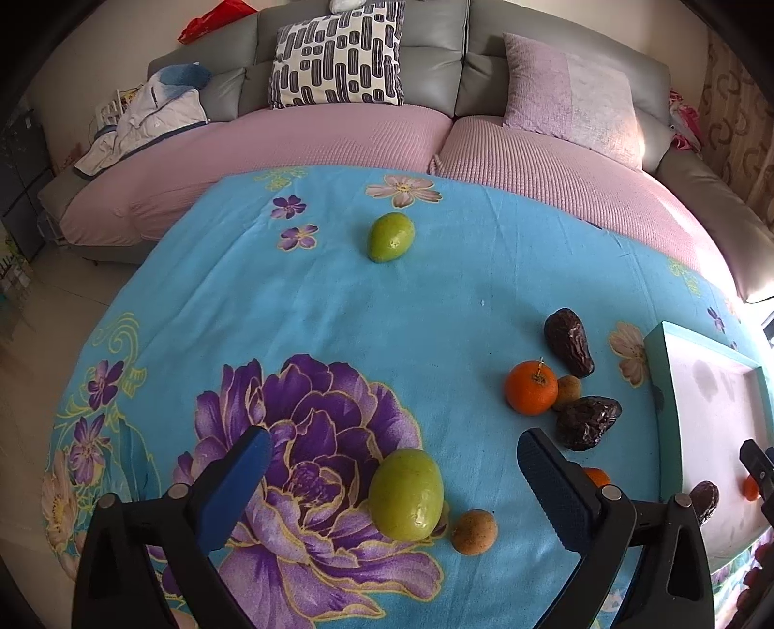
Question: When the blue floral cloth @ (259,313) is dragged toward the photo's centre, which side of it trails, right or left? Format: JSON
Answer: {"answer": "left"}

Question: Pushing it away from the image centre, which direction does the blue floral cloth @ (259,313) go: right or left? Format: JSON
Answer: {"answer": "left"}

